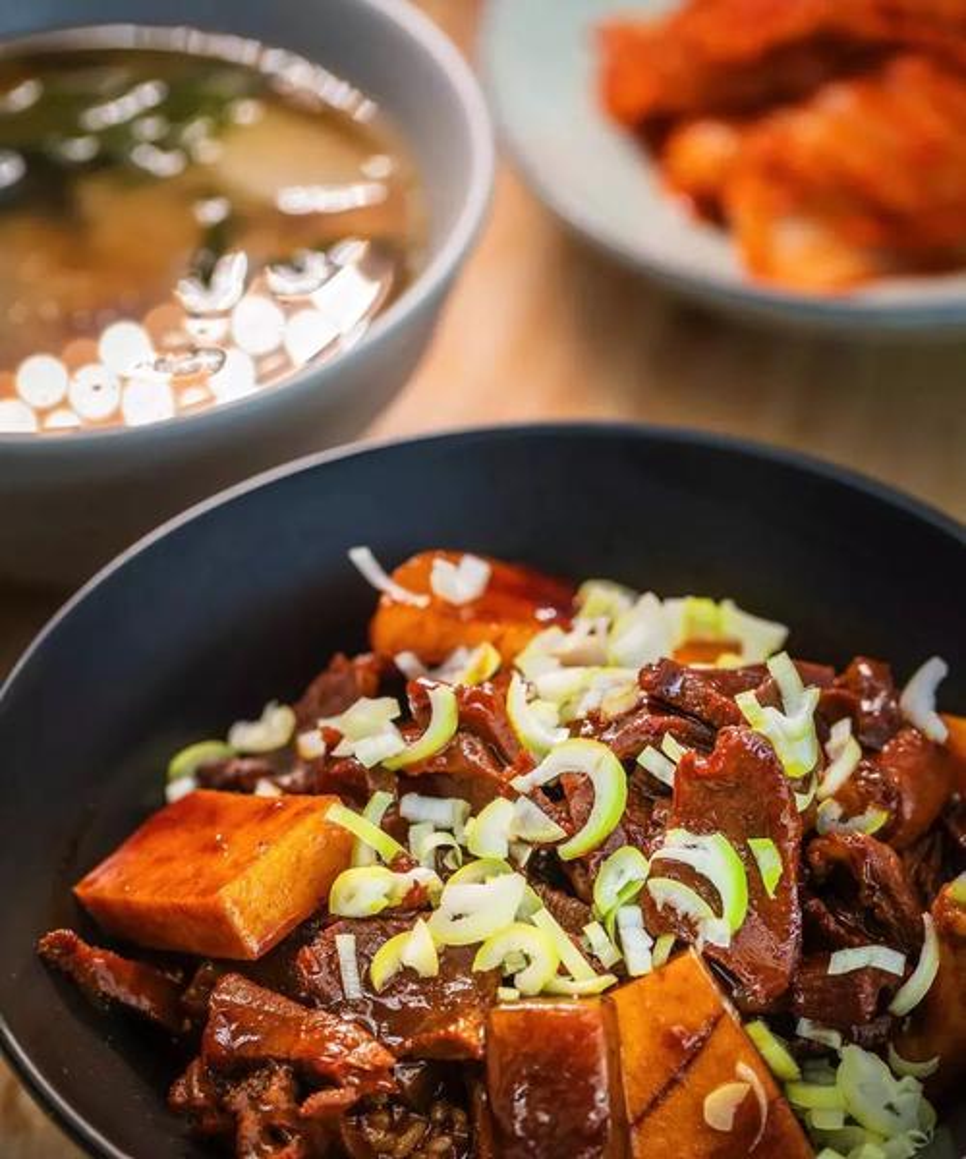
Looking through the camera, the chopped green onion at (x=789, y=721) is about 0.406 m away.
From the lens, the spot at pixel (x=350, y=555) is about 0.467 m away.
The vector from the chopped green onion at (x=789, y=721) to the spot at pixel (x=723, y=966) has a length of 0.044 m.
